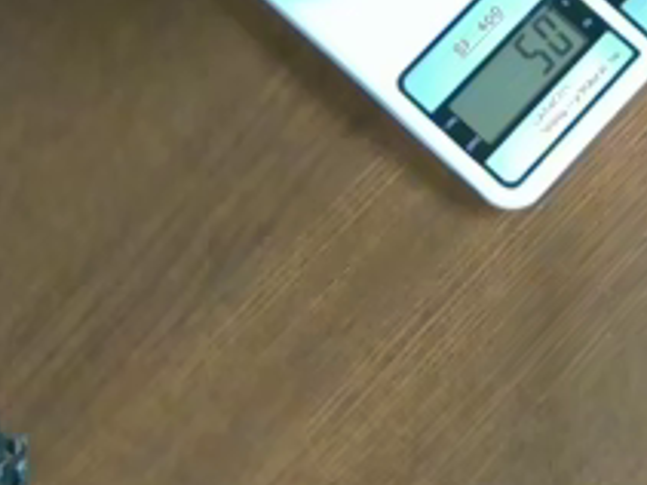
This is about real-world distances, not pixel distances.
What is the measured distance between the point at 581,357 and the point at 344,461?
0.087 m

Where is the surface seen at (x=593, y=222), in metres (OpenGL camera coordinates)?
(0.095, 0.007, -0.342)

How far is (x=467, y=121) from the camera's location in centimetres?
33.7

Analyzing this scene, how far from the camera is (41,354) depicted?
0.371 meters

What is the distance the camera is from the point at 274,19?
1.237 feet

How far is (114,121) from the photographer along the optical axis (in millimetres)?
382

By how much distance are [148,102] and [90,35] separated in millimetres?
36

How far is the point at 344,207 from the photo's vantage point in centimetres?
36.0

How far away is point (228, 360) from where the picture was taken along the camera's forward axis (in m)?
0.358

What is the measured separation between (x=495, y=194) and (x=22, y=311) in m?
0.171

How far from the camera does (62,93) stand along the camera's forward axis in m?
0.387

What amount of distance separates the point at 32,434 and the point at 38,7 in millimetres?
157

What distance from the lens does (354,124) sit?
1.195ft

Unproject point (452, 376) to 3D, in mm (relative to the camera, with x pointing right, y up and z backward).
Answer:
(45, -45, -343)

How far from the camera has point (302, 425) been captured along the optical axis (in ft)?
1.147

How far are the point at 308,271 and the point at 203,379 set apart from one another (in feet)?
0.165

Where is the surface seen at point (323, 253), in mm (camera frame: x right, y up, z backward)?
(1, -3, -358)

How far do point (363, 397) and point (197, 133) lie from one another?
0.113 m

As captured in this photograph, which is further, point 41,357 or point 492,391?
point 41,357

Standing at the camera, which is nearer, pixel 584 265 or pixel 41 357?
pixel 584 265
